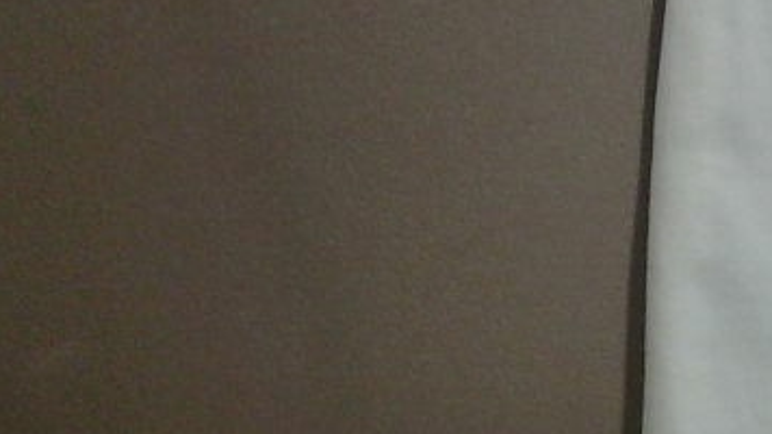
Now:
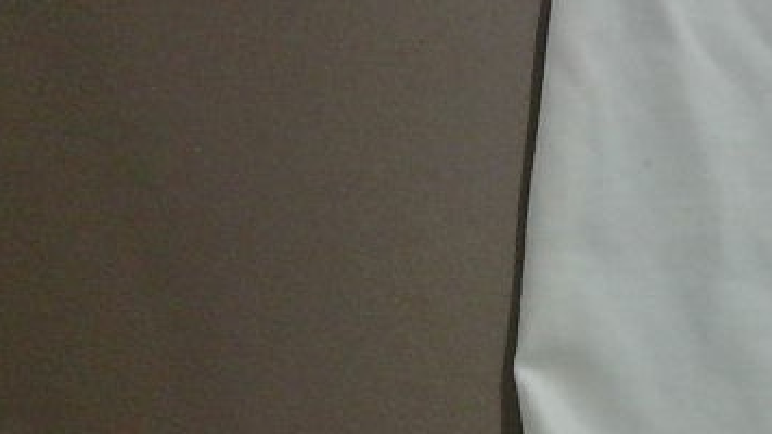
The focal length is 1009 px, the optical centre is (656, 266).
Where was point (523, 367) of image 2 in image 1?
[654, 287]
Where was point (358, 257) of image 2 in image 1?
[465, 151]
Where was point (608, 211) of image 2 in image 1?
[747, 103]
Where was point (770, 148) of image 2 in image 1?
out of view
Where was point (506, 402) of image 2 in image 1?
[632, 323]
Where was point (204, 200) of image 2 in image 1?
[287, 82]
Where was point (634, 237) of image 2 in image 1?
out of view
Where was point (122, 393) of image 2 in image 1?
[198, 307]
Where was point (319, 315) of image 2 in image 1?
[421, 219]
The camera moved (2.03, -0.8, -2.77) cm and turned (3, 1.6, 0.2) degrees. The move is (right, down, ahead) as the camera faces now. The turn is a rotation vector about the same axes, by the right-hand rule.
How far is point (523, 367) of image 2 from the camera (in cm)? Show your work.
Same point in image 1: (654, 287)
Lens distortion: small
Without the rotation = (654, 287) rotated by (-3, -1.6, -0.2) degrees = (626, 340)
Shift in x = 626 - 523 = 103 px
Pixels from centre = 626 - 656 = -30 px
Depth = (focal length * move right - pixels from centre * move ahead) / shift = (1009 * 2.03 - (-30) * (-2.77)) / 103 = (2048.27 - 83.1) / 103 = 1965.17 / 103 = 19.1 cm
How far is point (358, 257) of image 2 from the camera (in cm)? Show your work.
Same point in image 1: (465, 151)
Lens distortion: small
Without the rotation = (465, 151) rotated by (-3, -1.6, -0.2) degrees = (436, 204)
Shift in x = 436 - 358 = 78 px
Pixels from centre = 436 - 656 = -220 px
Depth = (focal length * move right - pixels from centre * move ahead) / shift = (1009 * 2.03 - (-220) * (-2.77)) / 78 = (2048.27 - 609.4) / 78 = 1438.87 / 78 = 18.4 cm
